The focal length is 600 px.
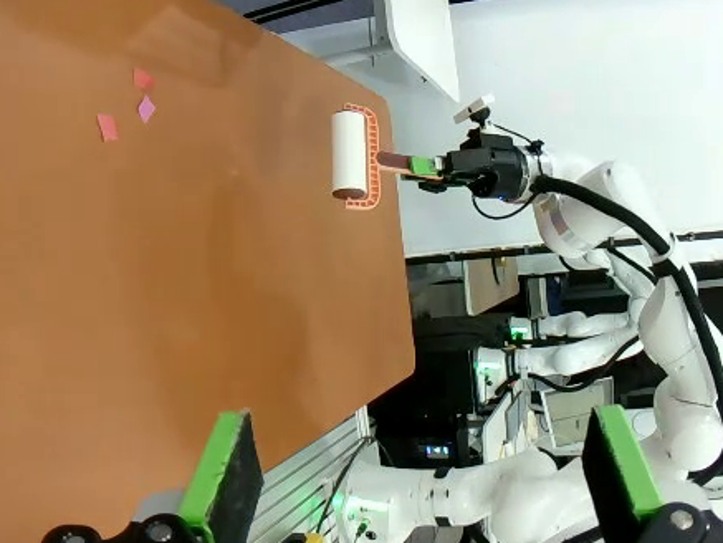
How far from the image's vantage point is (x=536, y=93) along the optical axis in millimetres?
1832

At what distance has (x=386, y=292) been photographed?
1.152m

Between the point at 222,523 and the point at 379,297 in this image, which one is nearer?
the point at 222,523

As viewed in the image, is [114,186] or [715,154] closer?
[114,186]

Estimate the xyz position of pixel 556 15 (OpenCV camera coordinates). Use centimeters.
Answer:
(62.4, -83.4, 175.7)

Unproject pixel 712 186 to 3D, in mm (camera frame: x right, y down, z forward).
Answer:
(1118, -271, 1680)

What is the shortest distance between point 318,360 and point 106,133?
0.473 m

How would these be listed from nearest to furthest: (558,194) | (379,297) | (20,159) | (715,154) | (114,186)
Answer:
(20,159), (114,186), (558,194), (379,297), (715,154)

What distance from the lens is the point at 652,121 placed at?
1713mm

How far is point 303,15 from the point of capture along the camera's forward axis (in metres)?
2.241

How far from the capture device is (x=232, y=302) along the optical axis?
691 millimetres

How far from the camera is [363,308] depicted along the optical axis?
3.420 feet

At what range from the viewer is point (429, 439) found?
2.080 m

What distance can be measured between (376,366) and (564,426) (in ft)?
6.120

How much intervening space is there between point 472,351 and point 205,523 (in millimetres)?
1918

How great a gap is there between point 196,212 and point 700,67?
5.574 ft

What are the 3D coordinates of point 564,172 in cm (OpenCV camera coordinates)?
(29.1, -14.2, 82.1)

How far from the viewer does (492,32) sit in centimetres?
184.3

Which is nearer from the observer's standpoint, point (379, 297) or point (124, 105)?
point (124, 105)

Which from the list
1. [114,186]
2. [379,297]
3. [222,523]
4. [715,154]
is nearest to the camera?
[222,523]

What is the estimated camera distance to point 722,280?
2948 mm

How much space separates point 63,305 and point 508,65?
171.6 centimetres

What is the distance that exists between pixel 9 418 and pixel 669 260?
2.409 ft
